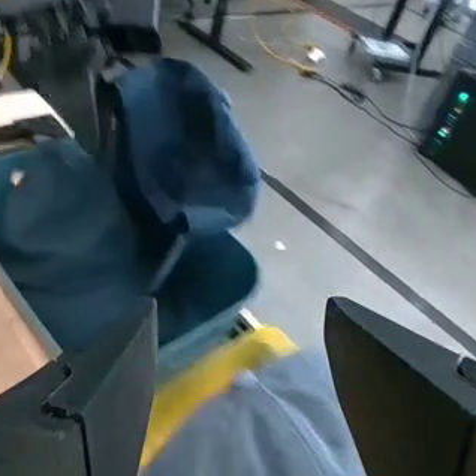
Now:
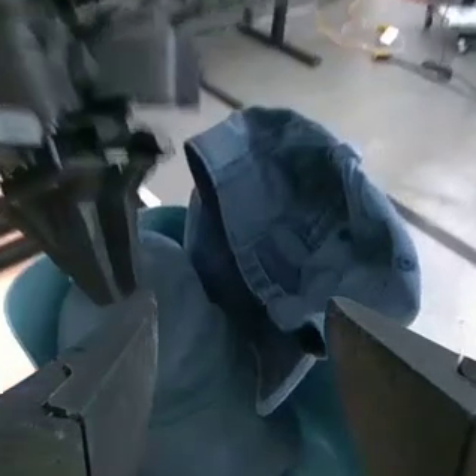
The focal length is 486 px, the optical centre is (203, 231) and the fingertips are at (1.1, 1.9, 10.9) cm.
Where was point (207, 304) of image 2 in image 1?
[119, 208]
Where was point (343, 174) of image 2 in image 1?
[215, 112]
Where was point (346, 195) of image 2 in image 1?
[215, 128]
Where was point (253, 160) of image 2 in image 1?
[156, 94]
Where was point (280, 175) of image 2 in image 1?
[175, 110]
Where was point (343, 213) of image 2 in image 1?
[212, 141]
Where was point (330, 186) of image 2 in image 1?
[207, 121]
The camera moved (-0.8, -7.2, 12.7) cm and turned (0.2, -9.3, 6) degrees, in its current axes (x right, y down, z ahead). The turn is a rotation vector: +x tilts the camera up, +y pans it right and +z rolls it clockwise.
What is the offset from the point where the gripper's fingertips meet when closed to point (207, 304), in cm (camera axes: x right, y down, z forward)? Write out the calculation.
Match in image 1: (119, 208)
Lens distortion: small
Corrected for the turn = (119, 208) rotated by (-0.2, 9.3, -6) degrees = (197, 215)
Shift in y = 215 − 304 = -89 px
Pixels from centre = 215 − 231 = -16 px
Depth = (focal length × move down − pixels from centre × move ahead) ÷ shift = (486 × (-7.2) − (-16) × 12.7) ÷ (-89) = (-3499.2 − (-203.2)) ÷ (-89) = -3296 ÷ (-89) = 37.0 cm
Right of the camera = (x − centre x) × depth ÷ focal length = (207 − 203) × 37.0 ÷ 486 = 0.3 cm
Down from the camera = (y − centre y) × depth ÷ focal length = (304 − 231) × 37.0 ÷ 486 = 5.6 cm
Offset = (right, down, depth) − fingertips = (0.3, 5.6, 37.0) − (1.1, 1.9, 10.9) = (-0.8, 3.7, 26.1) cm
Between the fingers? no
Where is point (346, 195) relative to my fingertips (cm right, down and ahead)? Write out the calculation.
Match in image 1: (215, 128)
Lens distortion: small
Corrected for the turn = (215, 128) rotated by (-0.2, 9.3, -6) degrees = (284, 123)
Shift in y = 123 − 195 = -72 px
Pixels from centre = 123 − 231 = -108 px
Depth = (focal length × move down − pixels from centre × move ahead) ÷ shift = (486 × (-7.2) − (-108) × 12.7) ÷ (-72) = (-3499.2 − (-1371.6)) ÷ (-72) = -2127.6 ÷ (-72) = 29.5 cm
Right of the camera = (x − centre x) × depth ÷ focal length = (346 − 203) × 29.5 ÷ 486 = 8.7 cm
Down from the camera = (y − centre y) × depth ÷ focal length = (195 − 231) × 29.5 ÷ 486 = -2.2 cm
Offset = (right, down, depth) − fingertips = (8.7, -2.2, 29.5) − (1.1, 1.9, 10.9) = (7.6, -4.1, 18.6) cm
Between the fingers? no
